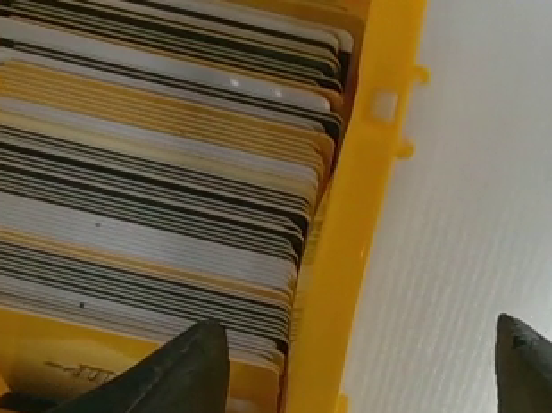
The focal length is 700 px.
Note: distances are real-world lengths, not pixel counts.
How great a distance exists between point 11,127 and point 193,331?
0.293 ft

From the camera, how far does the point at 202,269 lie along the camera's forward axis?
0.189 metres

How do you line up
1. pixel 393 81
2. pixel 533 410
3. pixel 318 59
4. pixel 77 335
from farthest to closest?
pixel 77 335 > pixel 318 59 > pixel 393 81 > pixel 533 410

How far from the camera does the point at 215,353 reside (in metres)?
0.134

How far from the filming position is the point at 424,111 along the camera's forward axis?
0.203m

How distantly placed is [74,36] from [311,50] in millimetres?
60

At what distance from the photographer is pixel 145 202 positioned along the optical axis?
0.619ft

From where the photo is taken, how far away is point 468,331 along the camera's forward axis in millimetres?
209

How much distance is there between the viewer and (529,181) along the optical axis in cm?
20.0

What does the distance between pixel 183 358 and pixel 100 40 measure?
9.9 centimetres

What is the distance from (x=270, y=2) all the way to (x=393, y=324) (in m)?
0.101

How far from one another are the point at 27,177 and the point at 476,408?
14.8 cm

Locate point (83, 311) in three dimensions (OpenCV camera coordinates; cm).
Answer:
(-5.3, 2.9, 19.7)

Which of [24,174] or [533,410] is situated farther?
[24,174]

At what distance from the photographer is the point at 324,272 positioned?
0.145 metres

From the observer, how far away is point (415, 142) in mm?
205

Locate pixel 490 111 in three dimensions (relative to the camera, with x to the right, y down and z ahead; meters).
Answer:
(0.063, -0.028, 0.200)

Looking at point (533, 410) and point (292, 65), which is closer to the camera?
point (533, 410)

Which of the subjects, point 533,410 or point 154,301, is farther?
point 154,301

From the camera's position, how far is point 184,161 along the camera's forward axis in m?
0.185

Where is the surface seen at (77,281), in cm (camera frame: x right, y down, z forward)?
(-5.3, 2.1, 19.6)

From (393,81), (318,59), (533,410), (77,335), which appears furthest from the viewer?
(77,335)
